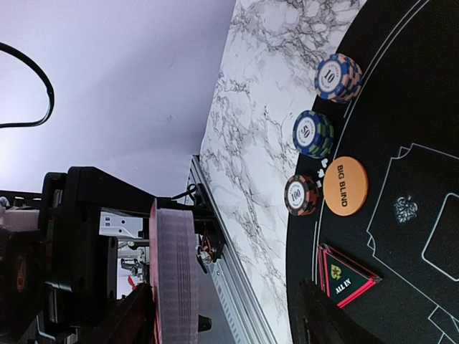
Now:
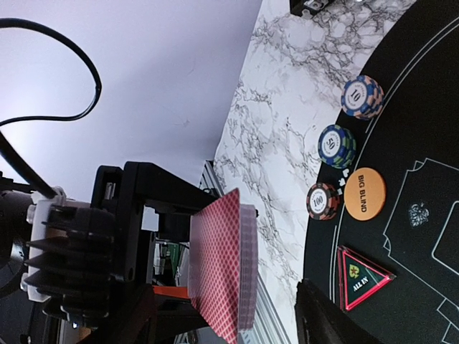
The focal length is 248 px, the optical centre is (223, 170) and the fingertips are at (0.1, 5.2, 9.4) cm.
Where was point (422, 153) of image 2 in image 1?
[407, 137]
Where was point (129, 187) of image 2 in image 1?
[72, 194]
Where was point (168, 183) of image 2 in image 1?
[112, 188]
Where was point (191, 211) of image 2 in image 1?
[143, 215]
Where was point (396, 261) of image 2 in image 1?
[381, 262]
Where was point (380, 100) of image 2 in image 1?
[357, 80]
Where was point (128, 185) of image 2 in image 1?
[71, 191]
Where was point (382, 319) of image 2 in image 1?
[368, 325]
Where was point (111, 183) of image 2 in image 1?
[58, 190]
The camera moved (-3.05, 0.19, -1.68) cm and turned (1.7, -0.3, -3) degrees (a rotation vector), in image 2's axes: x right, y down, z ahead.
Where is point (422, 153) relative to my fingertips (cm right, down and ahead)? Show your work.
Match in image 1: (407, 137)
Lens distortion: too large to triangulate
Estimated depth ≈ 15.2 cm
Right of the camera ≈ 15.7 cm
Down from the camera ≈ -1.4 cm
Offset = (right, down, depth) − fingertips = (15.7, -1.4, 15.2) − (0.1, 5.2, 9.4) = (15.6, -6.6, 5.8) cm
Is that point where the fingertips would close? no
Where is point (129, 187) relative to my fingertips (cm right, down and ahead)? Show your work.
Match in image 1: (72, 194)
Lens distortion: too large to triangulate
Estimated depth ≈ 13.3 cm
Right of the camera ≈ -5.3 cm
Down from the camera ≈ 1.0 cm
Offset = (right, down, depth) − fingertips = (-5.3, 1.0, 13.3) − (0.1, 5.2, 9.4) = (-5.4, -4.2, 3.9) cm
Is that point where the fingertips would close? no
